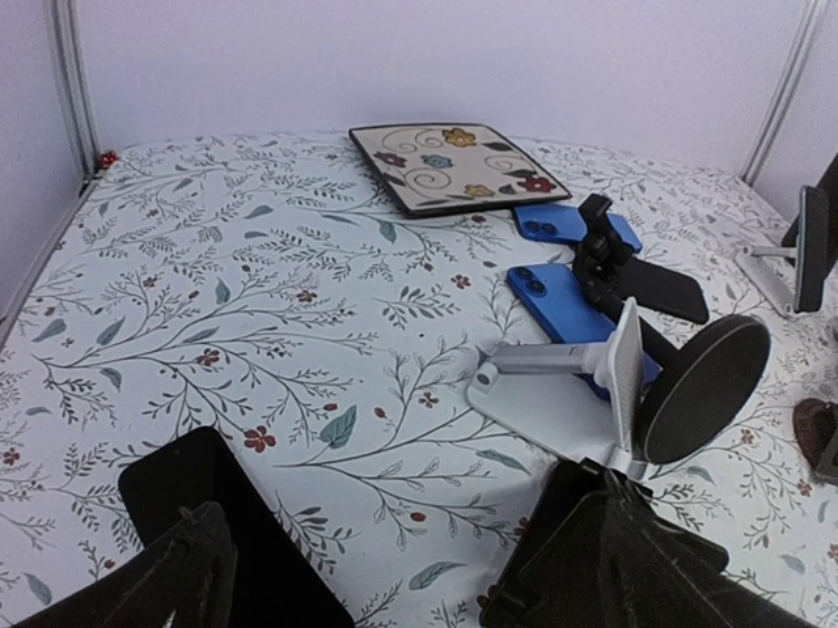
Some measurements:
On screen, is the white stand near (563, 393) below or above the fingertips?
above

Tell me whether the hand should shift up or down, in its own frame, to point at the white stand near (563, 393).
down

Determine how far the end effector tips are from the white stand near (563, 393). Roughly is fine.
23 cm

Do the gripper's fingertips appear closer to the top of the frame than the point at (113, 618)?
yes

